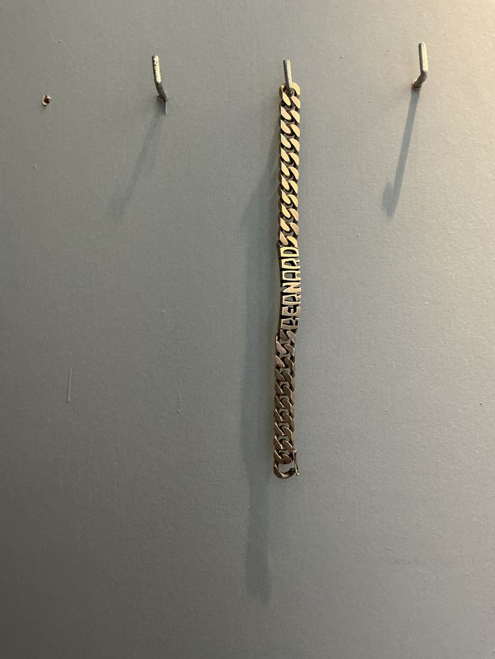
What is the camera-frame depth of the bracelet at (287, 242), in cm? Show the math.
Edges: (289, 61), (281, 478)
Physical size parallel to the image plane ≈ 22.5 cm
Size in the image = √((289 − 281)² + (478 − 61)²) = 417 px
Focal length ≈ 530 px
Depth = focal length × physical size ÷ size in the image = 530 × 22.5 ÷ 417 = 28.6 cm
